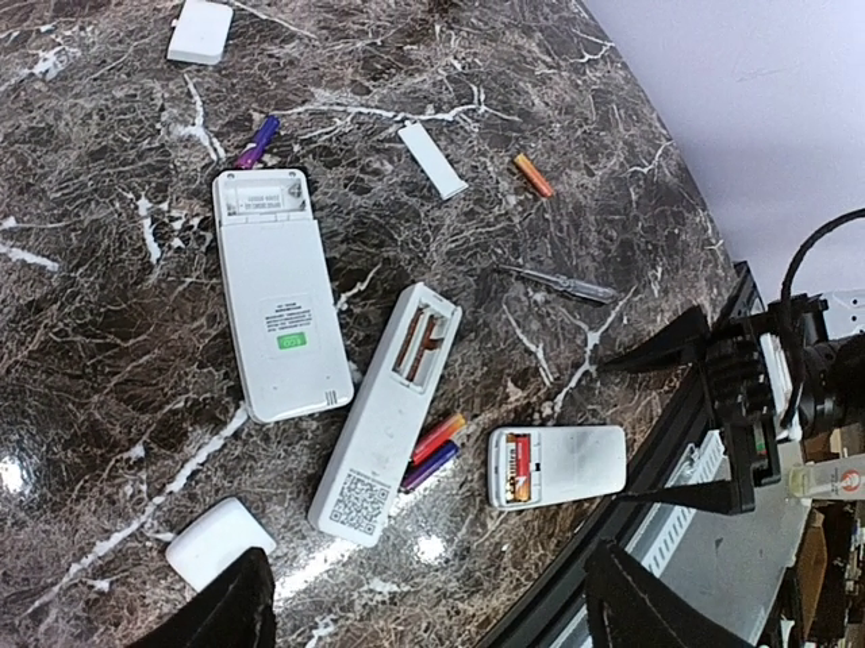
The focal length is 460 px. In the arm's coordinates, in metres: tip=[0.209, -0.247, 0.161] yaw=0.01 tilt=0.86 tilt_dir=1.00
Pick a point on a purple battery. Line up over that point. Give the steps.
Purple battery: at (449, 451)
Where the gripper would land: (272, 501)
Gap right in the image ≈ 0.101 m
Gap up in the image ≈ 0.027 m
Image right, in the arm's axes = (cos(yaw), sin(yaw)) = (cos(0.01), sin(0.01)) = (1.000, 0.010)
Image up, in the arm's axes = (-sin(yaw), cos(yaw)) = (-0.010, 1.000)
Move = gap right * image right + gap up * image up = 0.101 * (1.000, 0.010) + 0.027 * (-0.010, 1.000) = (0.101, 0.028) m
Goal = tip + move = (0.209, -0.247) + (0.101, 0.028) = (0.310, -0.219) m
Length of the move = sqrt(0.101^2 + 0.028^2) = 0.105 m
Lined up before moving (within 0.02 m)? 0.105 >= 0.02, so no
